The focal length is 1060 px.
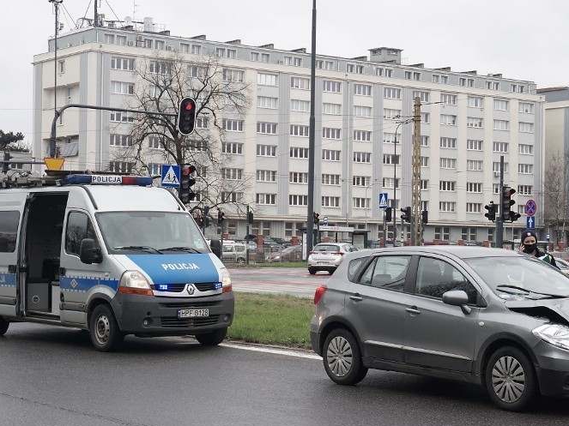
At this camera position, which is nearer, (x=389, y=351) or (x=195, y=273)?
(x=389, y=351)

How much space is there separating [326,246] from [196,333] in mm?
35161

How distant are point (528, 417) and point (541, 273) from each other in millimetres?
1824

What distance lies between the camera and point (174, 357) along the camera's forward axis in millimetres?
14552

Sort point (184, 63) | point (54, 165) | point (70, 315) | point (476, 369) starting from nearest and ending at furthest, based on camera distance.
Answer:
point (476, 369) → point (70, 315) → point (54, 165) → point (184, 63)

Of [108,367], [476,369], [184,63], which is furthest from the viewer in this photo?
[184,63]

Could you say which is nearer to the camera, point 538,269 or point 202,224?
point 538,269

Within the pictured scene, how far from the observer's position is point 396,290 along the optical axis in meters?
11.1

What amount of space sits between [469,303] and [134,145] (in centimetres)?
5041

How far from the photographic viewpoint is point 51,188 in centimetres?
1697

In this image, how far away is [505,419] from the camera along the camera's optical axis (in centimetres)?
930

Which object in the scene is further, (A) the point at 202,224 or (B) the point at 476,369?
(A) the point at 202,224

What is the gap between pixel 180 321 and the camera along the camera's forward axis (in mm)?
14848

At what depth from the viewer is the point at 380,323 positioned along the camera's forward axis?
36.2ft

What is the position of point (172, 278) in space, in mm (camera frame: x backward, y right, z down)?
(-14837, -1557, 911)

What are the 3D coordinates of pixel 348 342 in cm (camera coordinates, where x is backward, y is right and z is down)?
(-1153, 69, 141)

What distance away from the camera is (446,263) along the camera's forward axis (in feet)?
35.1

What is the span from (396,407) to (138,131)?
51337 millimetres

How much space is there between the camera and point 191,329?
14938 millimetres

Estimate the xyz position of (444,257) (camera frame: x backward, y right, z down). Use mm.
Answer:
(-10760, 1626, 455)

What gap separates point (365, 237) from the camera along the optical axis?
76878 mm

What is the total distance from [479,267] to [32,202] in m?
9.11

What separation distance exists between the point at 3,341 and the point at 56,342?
83cm
